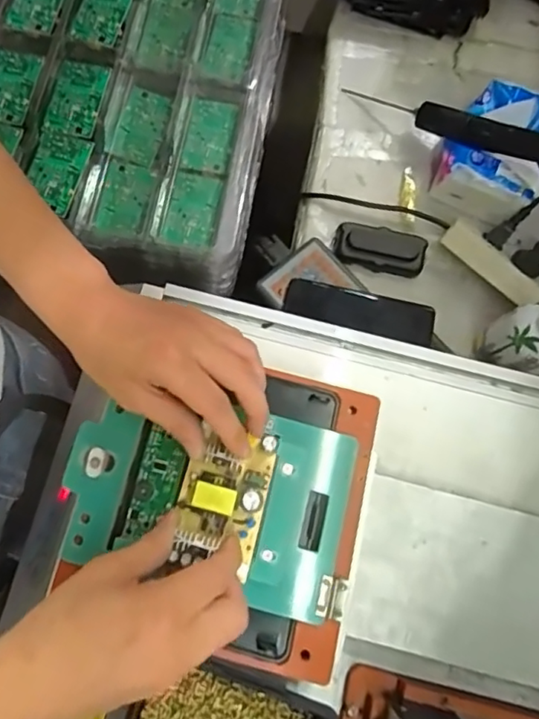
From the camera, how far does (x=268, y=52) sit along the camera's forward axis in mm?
688

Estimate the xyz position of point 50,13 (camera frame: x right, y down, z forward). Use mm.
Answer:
(-279, -443, 665)

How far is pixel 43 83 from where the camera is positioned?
67.2 cm

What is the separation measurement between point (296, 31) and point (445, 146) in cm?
49.4

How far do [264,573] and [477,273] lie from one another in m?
0.426

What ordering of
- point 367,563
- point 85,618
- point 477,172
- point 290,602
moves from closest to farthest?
point 85,618
point 290,602
point 367,563
point 477,172

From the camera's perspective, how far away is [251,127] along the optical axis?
684 mm

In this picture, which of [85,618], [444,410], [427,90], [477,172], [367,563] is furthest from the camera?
[427,90]

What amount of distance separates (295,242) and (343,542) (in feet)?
1.277

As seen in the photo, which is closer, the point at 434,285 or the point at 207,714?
the point at 207,714

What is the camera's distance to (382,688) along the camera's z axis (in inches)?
18.25

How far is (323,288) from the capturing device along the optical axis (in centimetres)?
65.3

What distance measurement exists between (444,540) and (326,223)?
0.384m

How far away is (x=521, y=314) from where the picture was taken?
0.579 metres

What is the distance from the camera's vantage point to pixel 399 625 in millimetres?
458

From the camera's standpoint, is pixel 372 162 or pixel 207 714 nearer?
pixel 207 714

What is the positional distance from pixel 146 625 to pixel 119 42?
66.4cm

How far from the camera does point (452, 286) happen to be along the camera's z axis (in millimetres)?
677

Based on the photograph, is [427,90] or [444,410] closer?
[444,410]

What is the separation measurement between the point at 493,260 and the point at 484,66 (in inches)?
11.79

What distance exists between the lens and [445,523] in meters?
0.474

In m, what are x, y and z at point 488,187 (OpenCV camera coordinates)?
(0.248, -0.199, 0.650)

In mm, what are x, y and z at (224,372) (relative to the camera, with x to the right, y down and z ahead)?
(-31, 6, 381)
